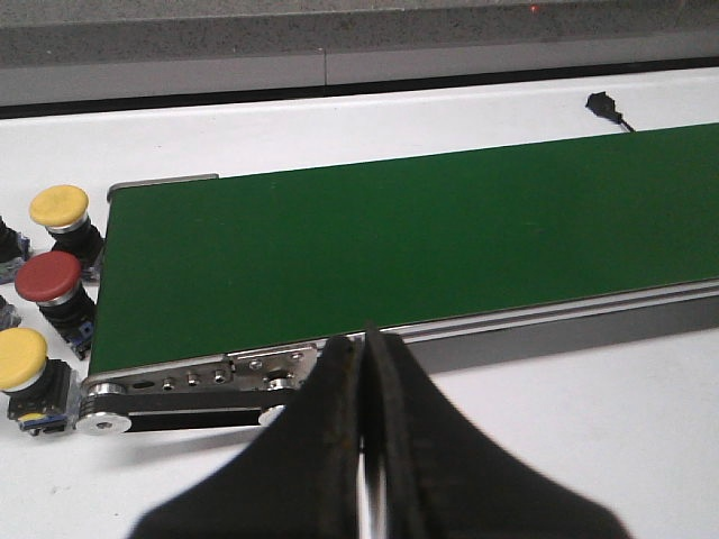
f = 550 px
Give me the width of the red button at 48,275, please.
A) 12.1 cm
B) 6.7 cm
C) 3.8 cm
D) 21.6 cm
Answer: C)
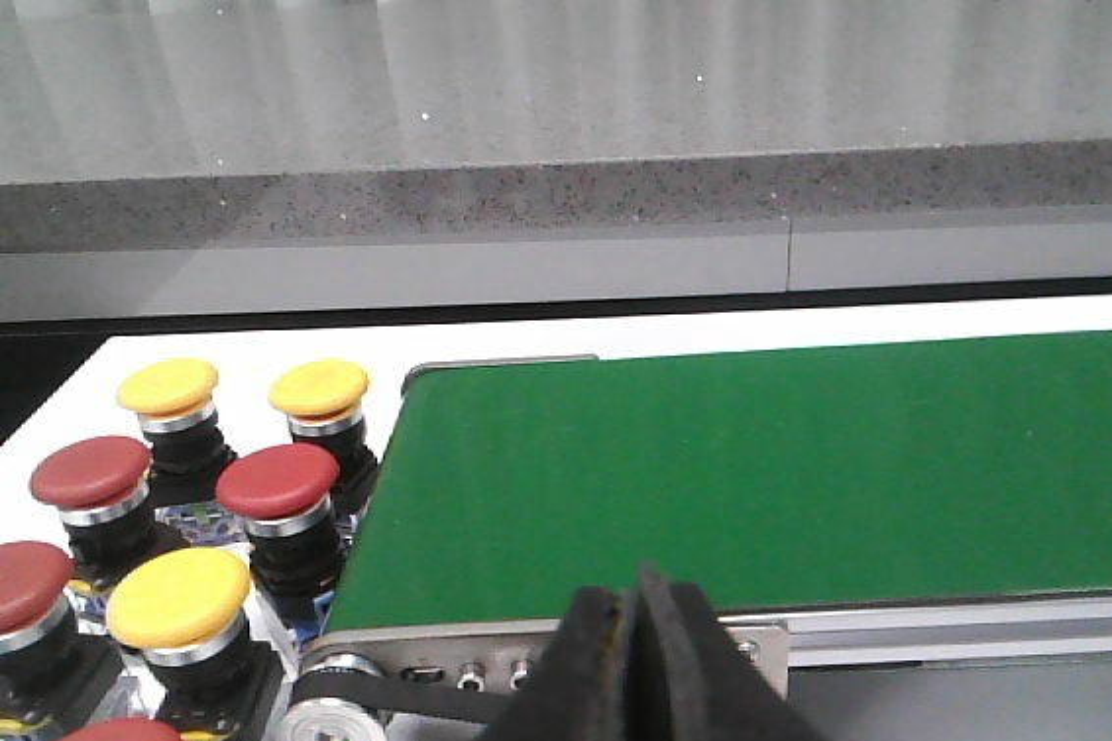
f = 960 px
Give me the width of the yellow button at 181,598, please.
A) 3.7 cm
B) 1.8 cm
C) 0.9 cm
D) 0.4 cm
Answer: A)
